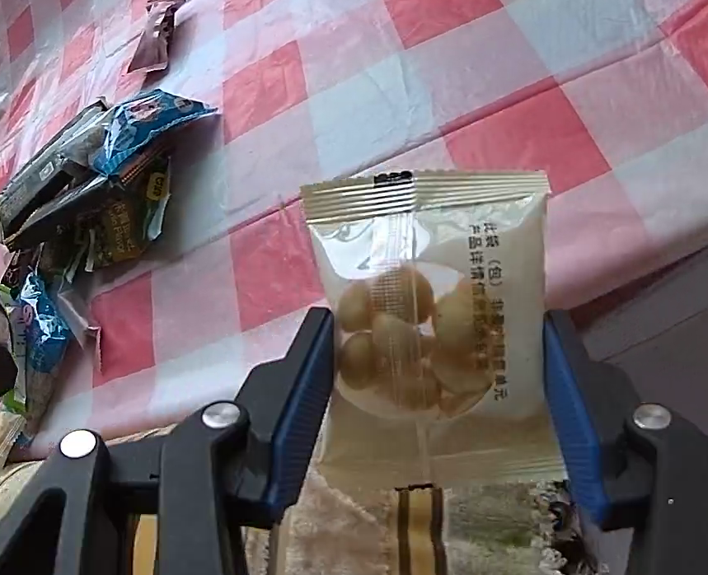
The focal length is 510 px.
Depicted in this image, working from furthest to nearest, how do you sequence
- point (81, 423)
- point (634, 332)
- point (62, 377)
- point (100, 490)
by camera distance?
1. point (62, 377)
2. point (81, 423)
3. point (634, 332)
4. point (100, 490)

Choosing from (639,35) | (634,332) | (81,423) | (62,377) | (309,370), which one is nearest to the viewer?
(309,370)

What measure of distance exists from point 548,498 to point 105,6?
55.0cm

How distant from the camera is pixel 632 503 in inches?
2.53

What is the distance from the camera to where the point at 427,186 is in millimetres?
122

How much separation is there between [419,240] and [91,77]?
1.392 feet

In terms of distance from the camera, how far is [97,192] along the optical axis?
0.810ft

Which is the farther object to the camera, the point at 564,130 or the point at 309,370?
the point at 564,130

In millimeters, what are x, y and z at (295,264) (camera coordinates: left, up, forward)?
(26, 9, 221)

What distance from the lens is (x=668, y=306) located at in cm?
20.9

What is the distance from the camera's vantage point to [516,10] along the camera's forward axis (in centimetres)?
21.2

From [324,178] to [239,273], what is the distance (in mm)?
60

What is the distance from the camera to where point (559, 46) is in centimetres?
19.6

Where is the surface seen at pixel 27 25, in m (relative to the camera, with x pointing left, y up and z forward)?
(0.425, 0.288, 0.474)

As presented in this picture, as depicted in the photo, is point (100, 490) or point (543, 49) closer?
point (100, 490)

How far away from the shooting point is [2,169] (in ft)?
1.428

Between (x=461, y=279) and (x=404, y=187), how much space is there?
0.094 ft

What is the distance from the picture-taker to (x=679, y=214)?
15.3cm

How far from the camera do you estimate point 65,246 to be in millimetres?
292

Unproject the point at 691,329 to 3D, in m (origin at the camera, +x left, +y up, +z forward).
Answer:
(-0.192, -0.033, 0.248)

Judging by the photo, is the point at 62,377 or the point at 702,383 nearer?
the point at 702,383

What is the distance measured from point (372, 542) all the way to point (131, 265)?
21.0 cm

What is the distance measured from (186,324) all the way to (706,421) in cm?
27.8
